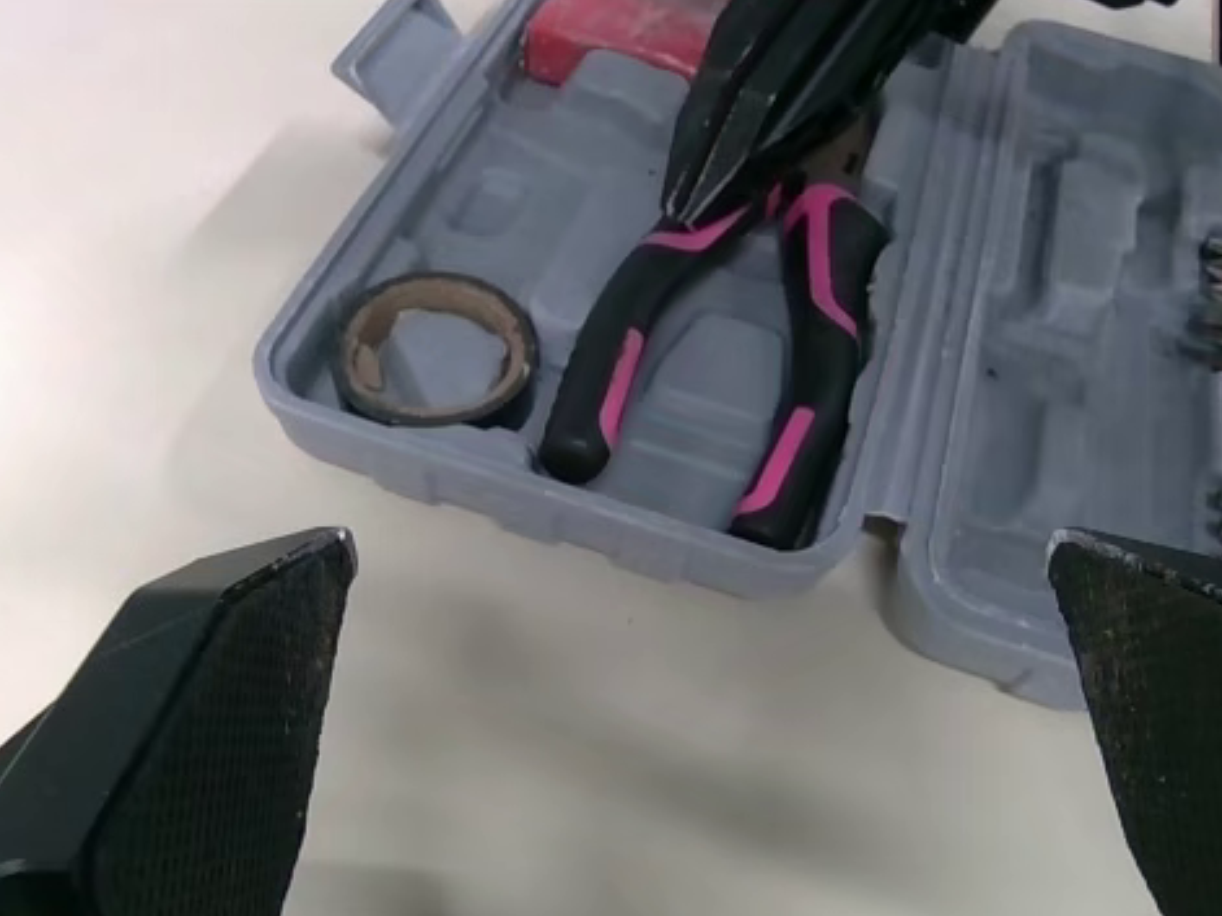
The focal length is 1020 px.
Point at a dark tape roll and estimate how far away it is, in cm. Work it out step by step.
Pixel: (465, 297)
Edges: (335, 350), (535, 350)
Size in pixels = 535 - 335 = 200 px
Physical size ≈ 4.1 cm
Depth = focal length * physical size / size in pixels = 1020 * 4.1 / 200 = 20.9 cm
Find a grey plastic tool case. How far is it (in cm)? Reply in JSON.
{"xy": [1054, 175], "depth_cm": 25.0}
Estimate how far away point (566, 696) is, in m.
0.18
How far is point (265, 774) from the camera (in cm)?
8.0
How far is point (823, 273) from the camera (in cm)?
21.8
